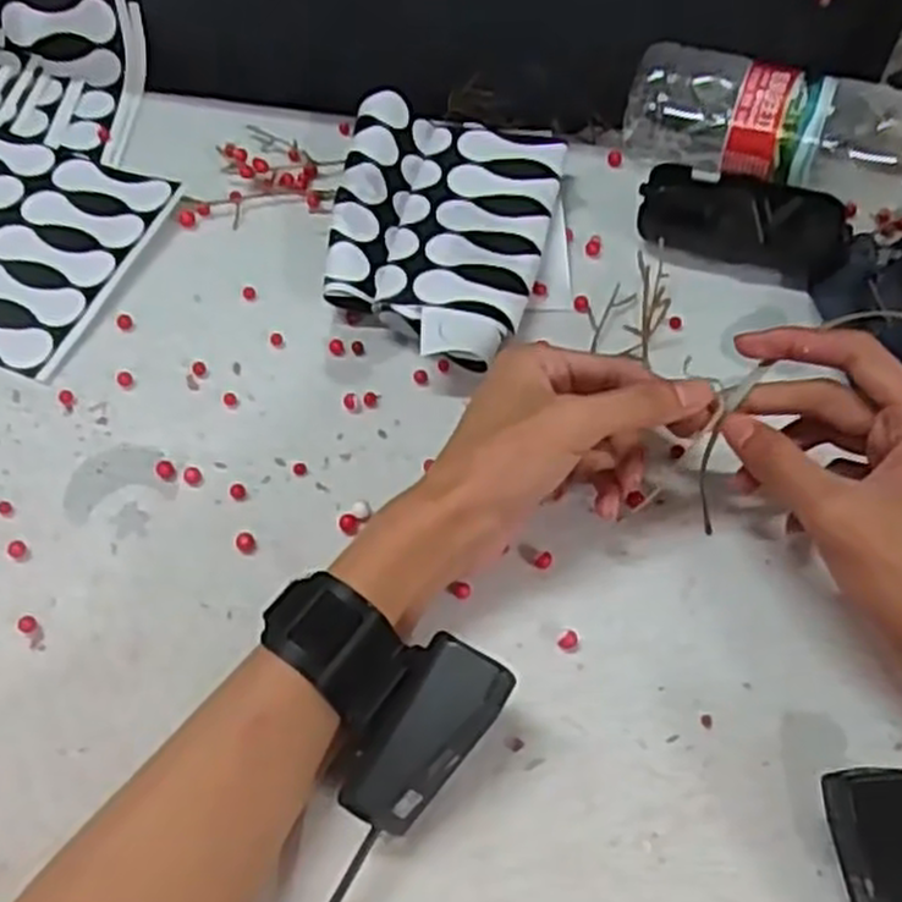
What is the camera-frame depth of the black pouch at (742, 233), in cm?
52.2
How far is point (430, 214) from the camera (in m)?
0.50
